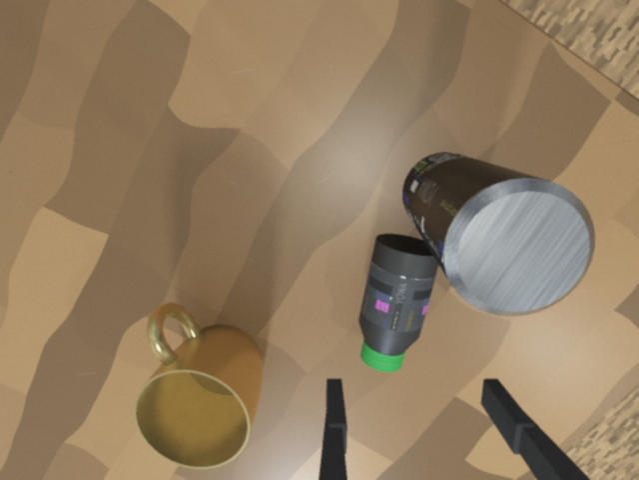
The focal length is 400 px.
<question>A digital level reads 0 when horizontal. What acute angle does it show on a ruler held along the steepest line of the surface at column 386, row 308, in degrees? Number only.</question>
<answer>22</answer>
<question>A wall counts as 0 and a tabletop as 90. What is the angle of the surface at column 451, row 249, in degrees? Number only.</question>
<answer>45</answer>
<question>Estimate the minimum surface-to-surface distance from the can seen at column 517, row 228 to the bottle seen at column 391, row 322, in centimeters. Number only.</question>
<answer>0.8</answer>
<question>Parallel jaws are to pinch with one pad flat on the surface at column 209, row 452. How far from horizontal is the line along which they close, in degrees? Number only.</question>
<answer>1</answer>
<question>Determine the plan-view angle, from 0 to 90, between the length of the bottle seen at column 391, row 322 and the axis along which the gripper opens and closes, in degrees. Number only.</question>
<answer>81</answer>
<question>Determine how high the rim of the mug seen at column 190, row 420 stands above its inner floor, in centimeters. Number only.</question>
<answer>6.6</answer>
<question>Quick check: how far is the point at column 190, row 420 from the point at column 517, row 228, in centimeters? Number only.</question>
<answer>27.0</answer>
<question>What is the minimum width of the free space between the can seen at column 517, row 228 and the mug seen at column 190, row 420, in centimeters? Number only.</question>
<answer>14.7</answer>
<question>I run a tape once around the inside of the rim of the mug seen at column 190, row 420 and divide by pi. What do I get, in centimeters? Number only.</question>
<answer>7.3</answer>
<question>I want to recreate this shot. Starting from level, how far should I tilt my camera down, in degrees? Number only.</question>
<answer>73</answer>
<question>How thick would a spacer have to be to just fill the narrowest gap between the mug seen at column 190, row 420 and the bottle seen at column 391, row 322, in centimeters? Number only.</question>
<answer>7.5</answer>
